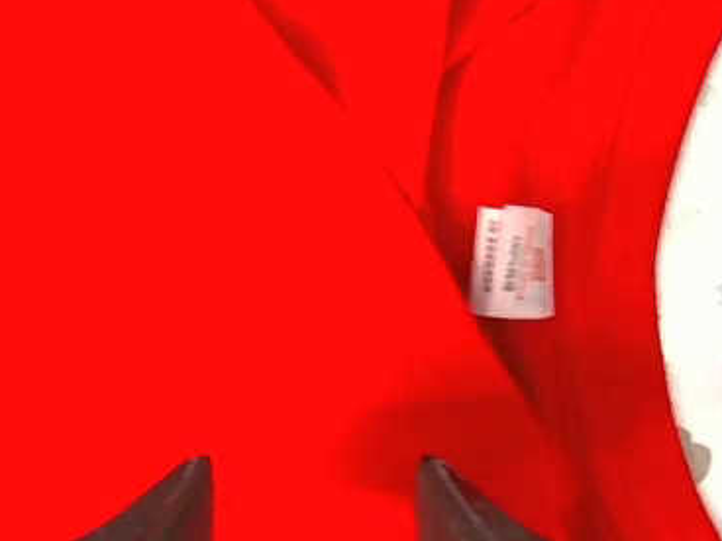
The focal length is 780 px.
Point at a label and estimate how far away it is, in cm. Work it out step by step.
Location: (511, 271)
Endpoints: (511, 206), (511, 318)
Size in pixels = 318 - 206 = 112 px
Real size ~ 2.7 cm
Distance = focal length * real size / size in pixels = 780 * 2.7 / 112 = 18.8 cm
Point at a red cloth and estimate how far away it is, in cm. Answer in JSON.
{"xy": [57, 198], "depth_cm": 22.0}
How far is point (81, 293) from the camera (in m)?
0.23
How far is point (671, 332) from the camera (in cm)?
18.7
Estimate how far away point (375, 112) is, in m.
0.19
